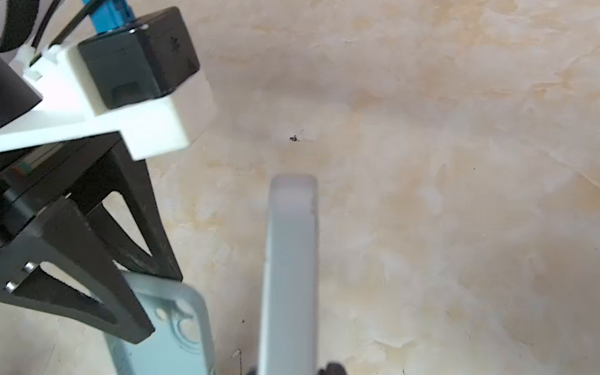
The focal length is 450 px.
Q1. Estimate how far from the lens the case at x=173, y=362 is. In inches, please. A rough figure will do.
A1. 11 inches

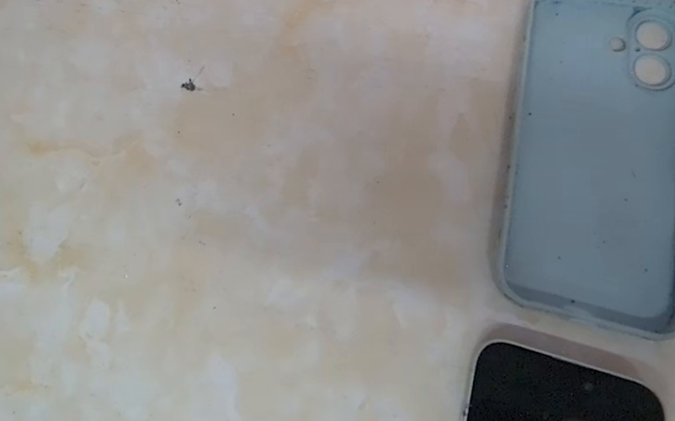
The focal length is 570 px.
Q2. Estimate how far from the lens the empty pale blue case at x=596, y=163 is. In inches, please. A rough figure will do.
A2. 11 inches

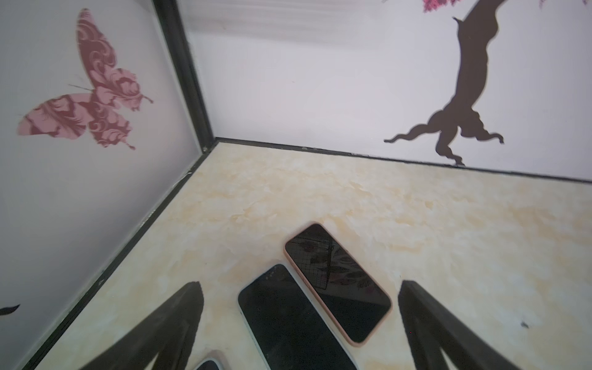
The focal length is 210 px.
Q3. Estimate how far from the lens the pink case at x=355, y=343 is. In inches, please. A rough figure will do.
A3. 9 inches

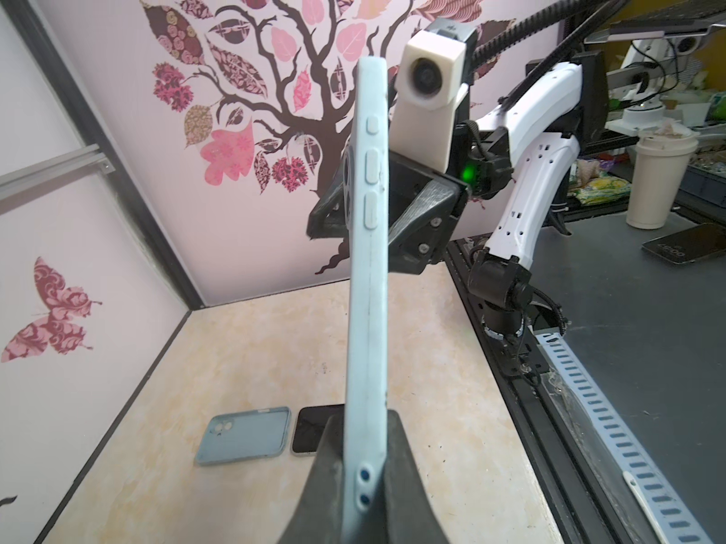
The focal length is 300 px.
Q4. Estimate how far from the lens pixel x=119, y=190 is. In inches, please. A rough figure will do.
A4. 29 inches

